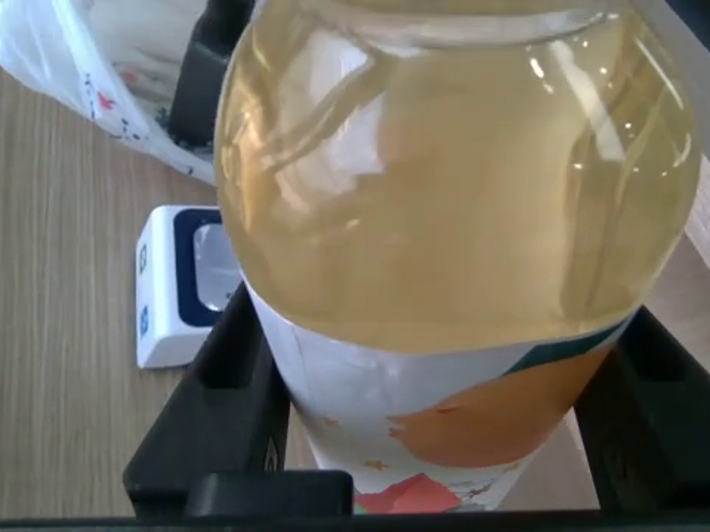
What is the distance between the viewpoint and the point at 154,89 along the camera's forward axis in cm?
43.3

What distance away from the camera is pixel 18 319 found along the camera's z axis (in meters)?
0.299

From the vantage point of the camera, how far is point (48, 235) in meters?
0.334

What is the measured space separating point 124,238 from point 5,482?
166mm

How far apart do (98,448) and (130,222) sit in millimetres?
162

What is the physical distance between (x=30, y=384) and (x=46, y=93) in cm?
21.5

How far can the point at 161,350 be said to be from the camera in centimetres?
29.3

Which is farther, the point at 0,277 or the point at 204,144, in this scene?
the point at 204,144

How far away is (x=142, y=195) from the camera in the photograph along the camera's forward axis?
383 millimetres

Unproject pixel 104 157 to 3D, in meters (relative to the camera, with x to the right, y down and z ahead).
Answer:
(-0.194, -0.085, 0.383)

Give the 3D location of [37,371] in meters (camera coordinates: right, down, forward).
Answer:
(-0.185, 0.062, 0.289)

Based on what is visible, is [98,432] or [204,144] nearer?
[98,432]

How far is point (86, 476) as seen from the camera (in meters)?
0.274

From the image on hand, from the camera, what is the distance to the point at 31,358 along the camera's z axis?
0.956 ft

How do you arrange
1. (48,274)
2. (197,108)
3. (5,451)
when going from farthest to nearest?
(197,108) → (48,274) → (5,451)

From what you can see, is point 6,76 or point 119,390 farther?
point 6,76

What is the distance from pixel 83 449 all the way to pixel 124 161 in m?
0.219

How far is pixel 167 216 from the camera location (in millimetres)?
316

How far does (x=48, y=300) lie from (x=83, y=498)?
0.401 feet

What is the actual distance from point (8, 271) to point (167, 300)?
0.111 metres

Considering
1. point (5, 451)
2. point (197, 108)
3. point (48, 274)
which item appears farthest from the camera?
point (197, 108)

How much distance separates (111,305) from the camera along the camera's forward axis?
0.328m

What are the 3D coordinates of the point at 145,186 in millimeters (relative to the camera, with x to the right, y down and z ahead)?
(-164, -63, 388)
